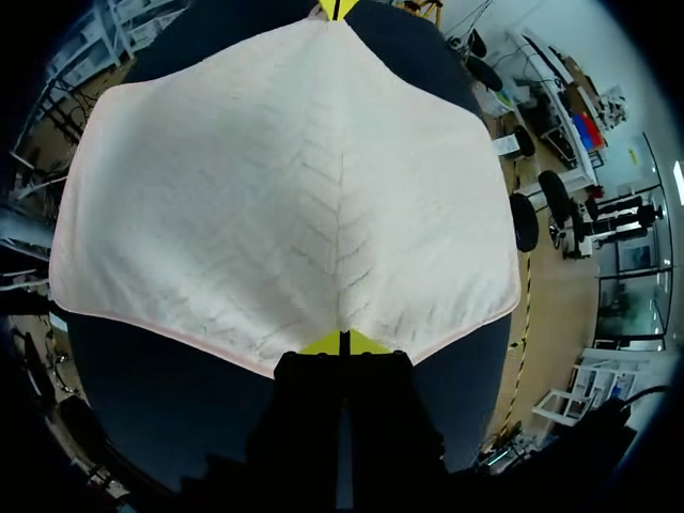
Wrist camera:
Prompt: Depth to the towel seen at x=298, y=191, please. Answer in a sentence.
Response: The towel seen at x=298, y=191 has a depth from the camera of 21.0 cm.

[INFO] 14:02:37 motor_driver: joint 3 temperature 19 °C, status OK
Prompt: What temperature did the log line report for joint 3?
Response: The log reported 19 °C for joint 3.

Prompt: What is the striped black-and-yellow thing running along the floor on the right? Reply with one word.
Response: Tape

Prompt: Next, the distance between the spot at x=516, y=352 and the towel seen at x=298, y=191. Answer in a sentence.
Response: The towel seen at x=298, y=191 lies at a distance from the spot at x=516, y=352 of about 184.0 cm.

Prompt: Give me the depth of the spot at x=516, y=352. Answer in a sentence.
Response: From the look of it, the spot at x=516, y=352 is 121.6 cm from the camera.

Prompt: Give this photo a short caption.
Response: Pale cloth spread out in a workshop

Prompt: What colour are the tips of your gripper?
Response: The tips of your gripper are yellow.

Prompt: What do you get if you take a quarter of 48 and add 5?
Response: 17

